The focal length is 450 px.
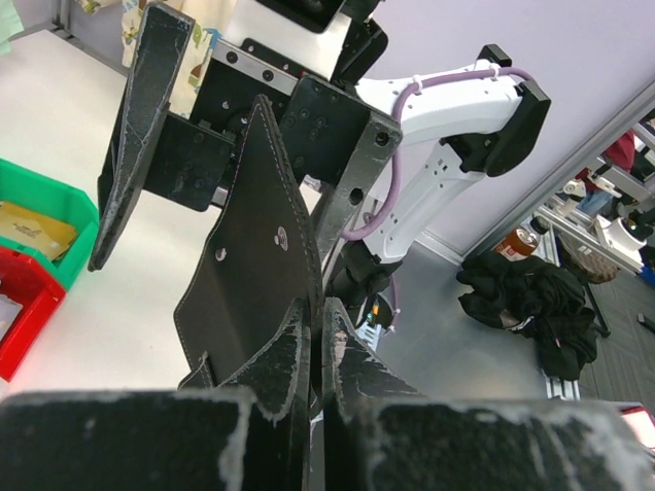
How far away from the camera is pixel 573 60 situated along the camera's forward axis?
29.25 inches

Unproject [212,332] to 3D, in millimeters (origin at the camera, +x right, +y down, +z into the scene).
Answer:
(-52, 40, 200)

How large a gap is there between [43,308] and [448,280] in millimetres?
745

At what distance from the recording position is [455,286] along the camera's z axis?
960mm

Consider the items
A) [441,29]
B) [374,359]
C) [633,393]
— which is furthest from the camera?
[633,393]

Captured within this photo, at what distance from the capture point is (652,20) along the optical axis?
68.2cm

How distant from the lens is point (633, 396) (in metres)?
2.67

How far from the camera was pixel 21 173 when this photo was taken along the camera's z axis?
56.2 cm

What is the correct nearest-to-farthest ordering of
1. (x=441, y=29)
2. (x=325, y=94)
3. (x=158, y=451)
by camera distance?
(x=158, y=451)
(x=325, y=94)
(x=441, y=29)

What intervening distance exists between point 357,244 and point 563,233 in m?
1.04

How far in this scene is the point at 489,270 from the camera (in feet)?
3.11

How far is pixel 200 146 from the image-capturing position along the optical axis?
243 millimetres

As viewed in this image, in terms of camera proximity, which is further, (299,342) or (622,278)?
(622,278)

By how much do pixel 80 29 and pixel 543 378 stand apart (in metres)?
1.21

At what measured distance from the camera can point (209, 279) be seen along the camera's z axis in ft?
0.68

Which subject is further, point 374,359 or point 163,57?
point 163,57

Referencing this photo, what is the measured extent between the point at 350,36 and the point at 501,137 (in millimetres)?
259

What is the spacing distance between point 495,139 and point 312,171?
30.8cm

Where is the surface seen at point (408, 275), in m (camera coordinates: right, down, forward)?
(0.164, 0.061, 0.911)

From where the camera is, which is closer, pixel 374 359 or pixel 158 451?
pixel 158 451

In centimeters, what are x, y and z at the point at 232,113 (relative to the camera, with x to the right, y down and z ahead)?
(-5.3, -7.3, 24.6)

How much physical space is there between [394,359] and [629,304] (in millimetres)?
3503

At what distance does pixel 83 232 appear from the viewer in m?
0.59
